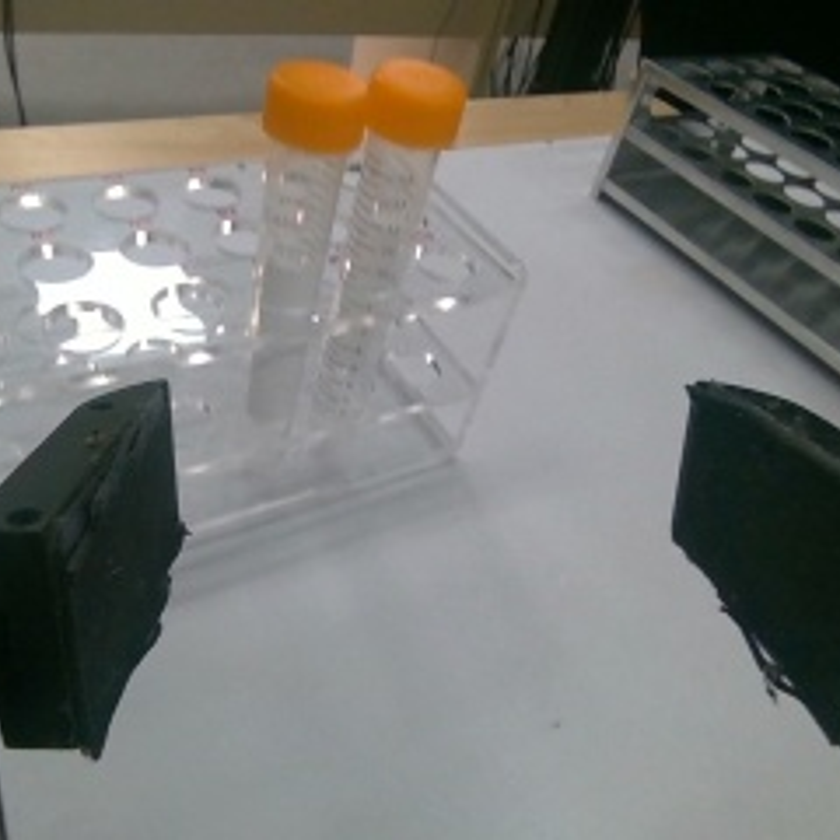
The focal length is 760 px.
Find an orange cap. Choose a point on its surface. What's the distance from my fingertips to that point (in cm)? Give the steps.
Where the fingertips would meet: pixel (417, 433), depth ≈ 11.2 cm
Orange cap: pixel (316, 92), depth ≈ 14.6 cm
Forward = object depth − fingertip depth = 14.6 − 11.2 = 3.4 cm
Right of the fingertips ≈ -1.6 cm
Down from the fingertips ≈ -6.5 cm
Straight-line distance = √(forward² + right² + down²) = √(3.4² + (-1.6)² + (-6.5)²) = 7.5 cm
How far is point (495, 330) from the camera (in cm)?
21.0
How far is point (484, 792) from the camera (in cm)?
17.6
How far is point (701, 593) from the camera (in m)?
0.229
